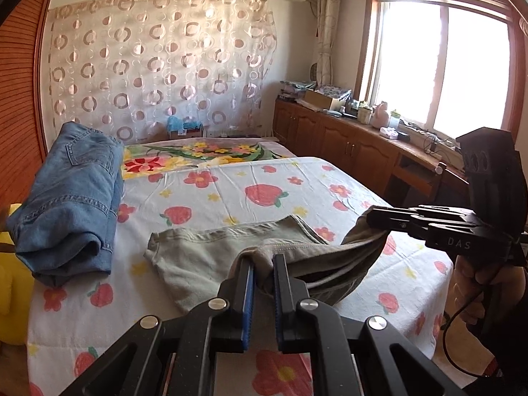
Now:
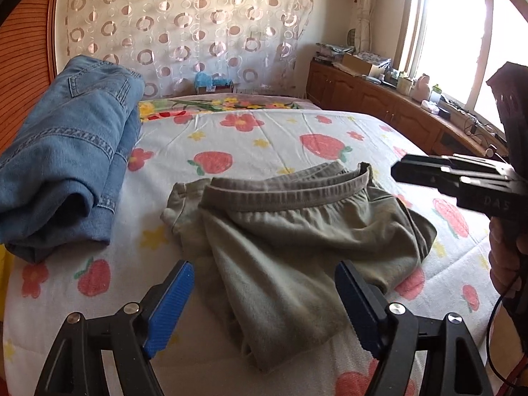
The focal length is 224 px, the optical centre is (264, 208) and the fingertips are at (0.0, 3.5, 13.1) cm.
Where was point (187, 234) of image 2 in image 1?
[161, 266]
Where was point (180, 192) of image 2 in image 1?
[155, 239]
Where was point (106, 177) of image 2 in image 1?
[106, 229]
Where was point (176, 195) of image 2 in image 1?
[152, 241]
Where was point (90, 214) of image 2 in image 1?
[98, 254]
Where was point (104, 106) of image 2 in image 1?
[99, 177]
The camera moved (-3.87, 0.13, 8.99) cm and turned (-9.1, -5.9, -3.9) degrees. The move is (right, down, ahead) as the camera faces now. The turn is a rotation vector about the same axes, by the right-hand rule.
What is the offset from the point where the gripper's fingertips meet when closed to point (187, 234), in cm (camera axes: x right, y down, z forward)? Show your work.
Same point in image 1: (161, 266)
Lens distortion: too large to triangulate
Estimated depth ~ 14.4 cm
Right of the camera ~ -5.1 cm
Down from the camera ~ 1.7 cm
Offset = (right, down, depth) - fingertips = (-5.1, 1.7, 14.4) - (0.0, 3.5, 13.1) = (-5.1, -1.8, 1.3) cm
Between the fingers? no
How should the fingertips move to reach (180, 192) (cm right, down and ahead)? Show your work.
Same point in image 1: (155, 239)
Lens distortion: too large to triangulate
Estimated depth ~ 16.8 cm
Right of the camera ~ -6.6 cm
Down from the camera ~ -1.3 cm
Offset = (right, down, depth) - fingertips = (-6.6, -1.3, 16.8) - (0.0, 3.5, 13.1) = (-6.6, -4.8, 3.7) cm
Between the fingers? no
